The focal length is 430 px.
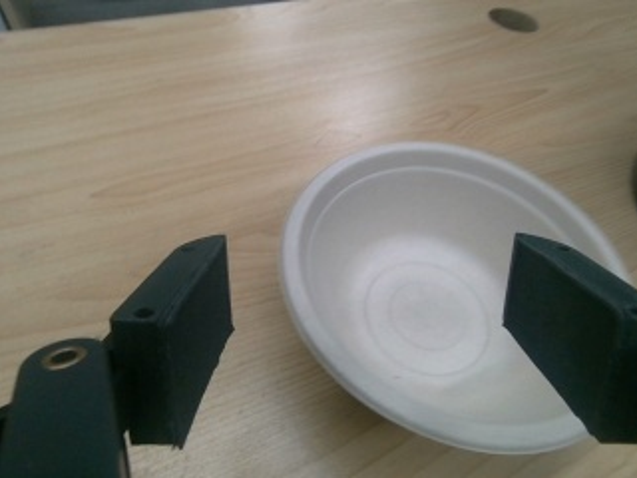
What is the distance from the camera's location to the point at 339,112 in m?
0.29

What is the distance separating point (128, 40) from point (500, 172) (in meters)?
0.28

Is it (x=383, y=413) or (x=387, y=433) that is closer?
(x=383, y=413)

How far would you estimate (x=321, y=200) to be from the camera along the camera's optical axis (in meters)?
0.18

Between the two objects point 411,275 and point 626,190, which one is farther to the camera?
point 626,190

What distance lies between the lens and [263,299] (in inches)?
7.80

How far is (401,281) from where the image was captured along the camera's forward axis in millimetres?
209

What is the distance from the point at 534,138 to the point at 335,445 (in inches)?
9.71

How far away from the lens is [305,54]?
13.14 inches

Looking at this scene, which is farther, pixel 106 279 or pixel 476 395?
pixel 106 279

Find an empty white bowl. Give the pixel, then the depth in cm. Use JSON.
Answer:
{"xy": [444, 289], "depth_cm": 20.8}

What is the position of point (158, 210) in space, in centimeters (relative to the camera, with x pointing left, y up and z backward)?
(8.3, 1.5, -22.4)

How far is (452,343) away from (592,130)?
225 millimetres

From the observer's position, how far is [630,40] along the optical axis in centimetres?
41.7

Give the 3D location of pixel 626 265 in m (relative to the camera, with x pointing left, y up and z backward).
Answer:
(-0.169, -0.015, -0.233)

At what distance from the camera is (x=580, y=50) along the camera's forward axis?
0.39 m

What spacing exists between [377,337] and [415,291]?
3.2 cm

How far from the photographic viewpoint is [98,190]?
228 millimetres
